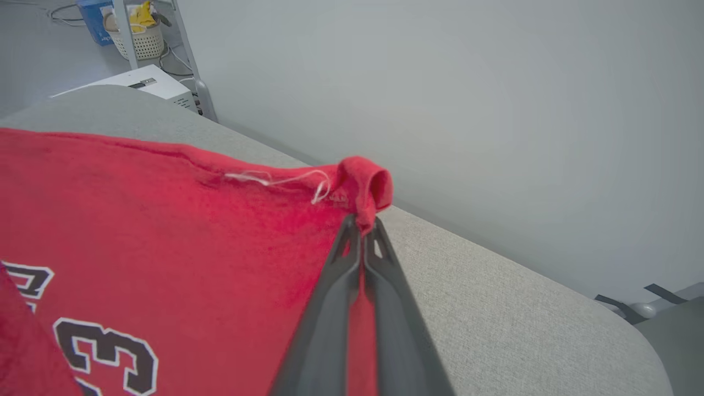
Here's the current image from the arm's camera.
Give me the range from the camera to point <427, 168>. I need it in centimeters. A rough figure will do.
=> That's 54 centimeters.
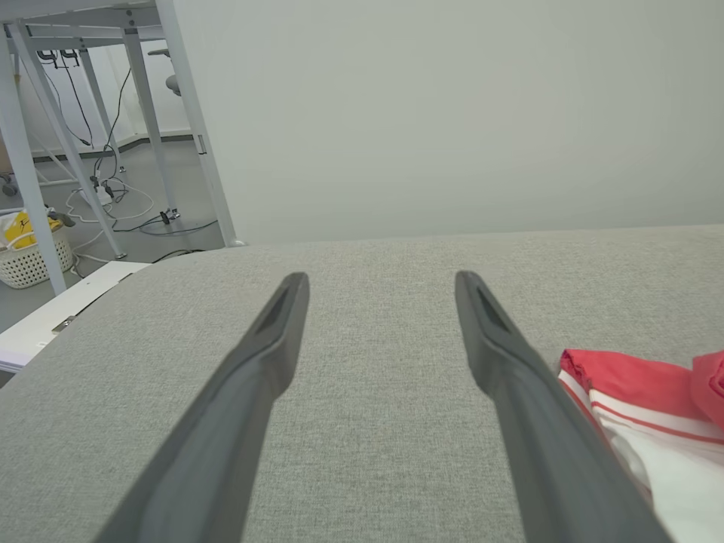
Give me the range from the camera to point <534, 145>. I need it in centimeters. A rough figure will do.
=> That's 60 centimeters.
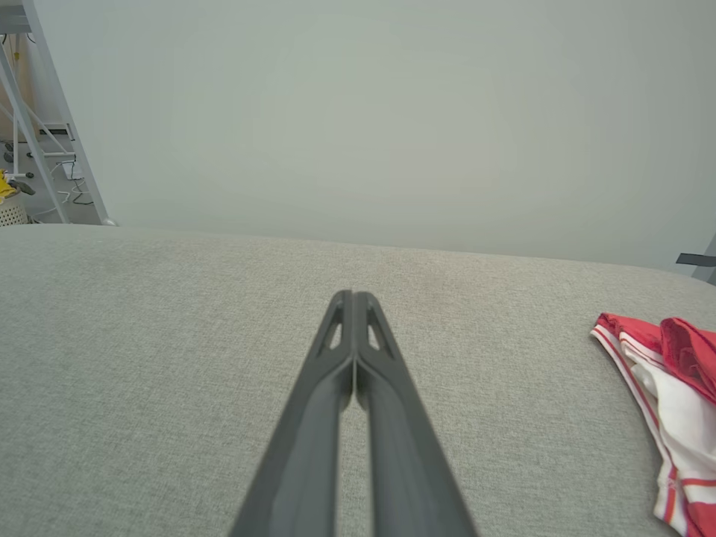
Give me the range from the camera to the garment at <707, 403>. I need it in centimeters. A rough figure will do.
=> That's 24 centimeters.
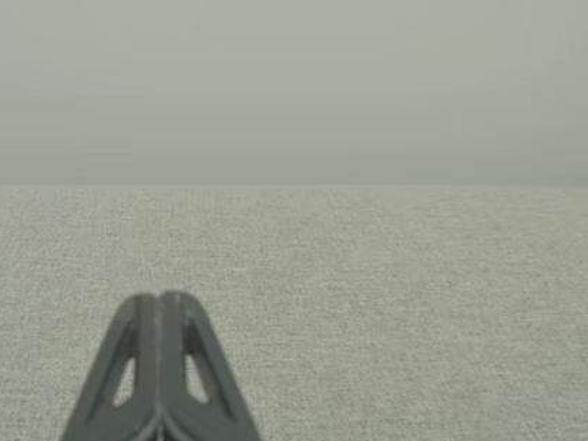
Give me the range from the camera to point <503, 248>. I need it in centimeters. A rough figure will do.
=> That's 42 centimeters.
